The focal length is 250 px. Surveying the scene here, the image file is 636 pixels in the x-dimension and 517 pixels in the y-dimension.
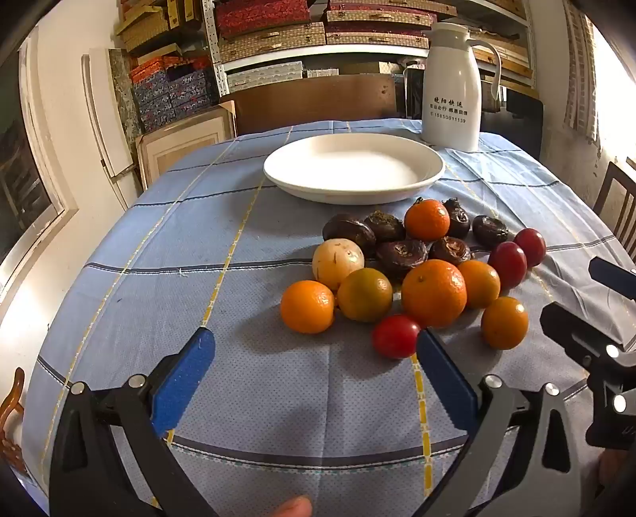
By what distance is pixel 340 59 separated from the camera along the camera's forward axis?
3.072 ft

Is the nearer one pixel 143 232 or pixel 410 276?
pixel 410 276

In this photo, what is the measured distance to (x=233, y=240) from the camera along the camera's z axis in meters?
0.258

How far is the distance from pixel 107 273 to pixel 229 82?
1209 millimetres

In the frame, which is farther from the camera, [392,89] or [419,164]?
[392,89]

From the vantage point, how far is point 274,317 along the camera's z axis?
17.9 cm

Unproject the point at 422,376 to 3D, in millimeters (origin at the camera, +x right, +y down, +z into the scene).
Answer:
(67, 71, 129)

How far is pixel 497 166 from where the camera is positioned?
1.173ft

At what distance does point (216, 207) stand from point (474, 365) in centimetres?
34.6

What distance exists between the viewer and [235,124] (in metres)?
1.055

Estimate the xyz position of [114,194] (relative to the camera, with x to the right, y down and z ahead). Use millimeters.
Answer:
(-1111, -374, 982)

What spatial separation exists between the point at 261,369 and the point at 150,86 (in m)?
1.645

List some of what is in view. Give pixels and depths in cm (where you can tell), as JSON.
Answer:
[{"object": "tall white thermos jug", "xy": [450, 91], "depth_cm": 33.9}, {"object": "pale blue checked tablecloth", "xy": [222, 255], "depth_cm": 24.1}, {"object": "shallow white oval ceramic plate", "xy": [278, 175]}]

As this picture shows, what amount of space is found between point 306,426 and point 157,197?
0.457m

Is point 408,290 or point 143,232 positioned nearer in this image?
point 408,290

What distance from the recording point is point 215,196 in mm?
349

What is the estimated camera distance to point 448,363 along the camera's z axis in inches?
3.08

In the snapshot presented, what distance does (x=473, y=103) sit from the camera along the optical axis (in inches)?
13.36
